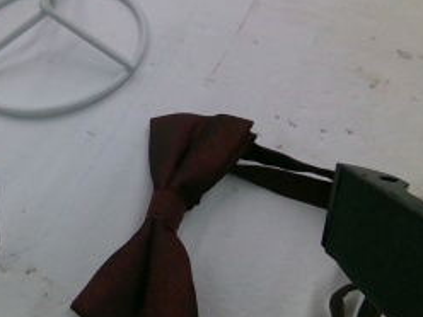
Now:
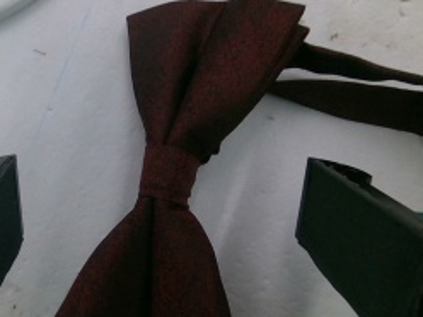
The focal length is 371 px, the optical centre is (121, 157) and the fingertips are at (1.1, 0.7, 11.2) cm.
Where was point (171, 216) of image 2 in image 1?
[165, 235]
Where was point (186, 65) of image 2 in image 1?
[184, 148]
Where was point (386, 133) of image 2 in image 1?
[308, 207]
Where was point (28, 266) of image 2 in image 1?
[59, 267]
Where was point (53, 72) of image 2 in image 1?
[98, 146]
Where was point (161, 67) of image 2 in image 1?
[168, 147]
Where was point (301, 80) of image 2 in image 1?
[253, 166]
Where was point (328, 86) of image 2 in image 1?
[271, 172]
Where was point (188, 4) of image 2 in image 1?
[188, 115]
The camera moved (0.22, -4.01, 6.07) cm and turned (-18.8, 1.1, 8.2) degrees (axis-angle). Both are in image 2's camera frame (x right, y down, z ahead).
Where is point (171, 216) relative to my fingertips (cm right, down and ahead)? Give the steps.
Same point in image 1: (165, 235)
Lens distortion: small
Corrected for the turn = (165, 235) rotated by (18.8, -1.1, -8.2) degrees = (159, 106)
Parallax in y = 106 - 216 = -110 px
Pixels from centre = 106 - 157 = -51 px
Depth = (focal length × move down - pixels from centre × move ahead) / parallax = (371 × (-4.01) - (-51) × 6.07) / (-110) = (-1487.71 - (-309.57)) / (-110) = -1178.14 / (-110) = 10.7 cm
Right of the camera = (x - centre x) × depth / focal length = (171 - 121) × 10.7 / 371 = 1.4 cm
Down from the camera = (y - centre y) × depth / focal length = (216 - 157) × 10.7 / 371 = 1.7 cm
Offset = (right, down, depth) - fingertips = (1.4, 1.7, 10.7) - (1.1, 0.7, 11.2) = (0.3, 1.0, -0.5) cm
Is that point where the fingertips would close? yes
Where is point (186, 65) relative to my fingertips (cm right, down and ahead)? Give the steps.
Same point in image 1: (184, 148)
Lens distortion: small
Corrected for the turn = (184, 148) rotated by (18.8, -1.1, -8.2) degrees = (170, 12)
Parallax in y = 12 - 65 = -53 px
Pixels from centre = 12 - 157 = -145 px
Depth = (focal length × move down - pixels from centre × move ahead) / parallax = (371 × (-4.01) - (-145) × 6.07) / (-53) = (-1487.71 - (-880.15)) / (-53) = -607.56 / (-53) = 11.5 cm
Right of the camera = (x - centre x) × depth / focal length = (186 - 121) × 11.5 / 371 = 2.0 cm
Down from the camera = (y - centre y) × depth / focal length = (65 - 157) × 11.5 / 371 = -2.9 cm
Offset = (right, down, depth) - fingertips = (2.0, -2.9, 11.5) - (1.1, 0.7, 11.2) = (0.9, -3.6, 0.3) cm
Is that point where the fingertips would close? no
